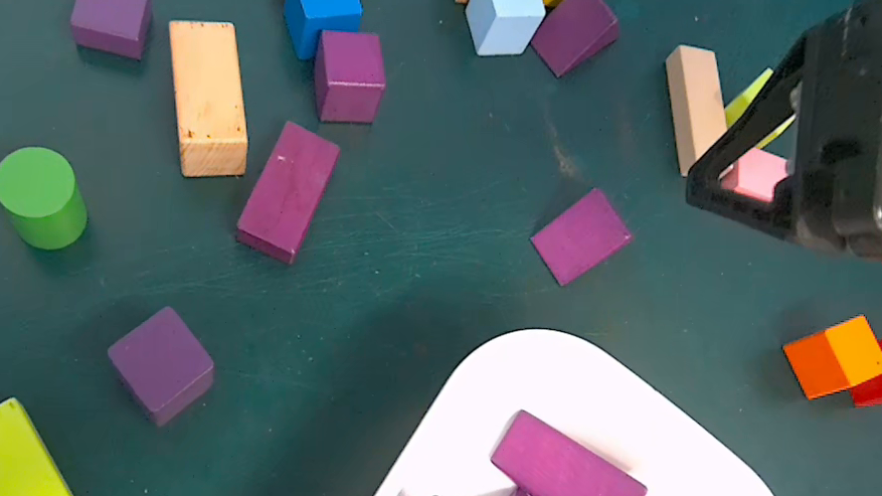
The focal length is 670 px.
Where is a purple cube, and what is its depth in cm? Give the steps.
Position in the image: (294, 180)
Edge pixels: (261, 250), (315, 135)
Apparent span = √((315 - 261)² + (250 - 135)²) = 127 px
True span ≈ 5.8 cm
Depth = focal length · true span / apparent span = 670 · 5.8 / 127 = 30.6 cm
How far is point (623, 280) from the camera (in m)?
0.357
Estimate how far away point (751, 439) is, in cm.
34.9
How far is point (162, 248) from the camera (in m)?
0.301
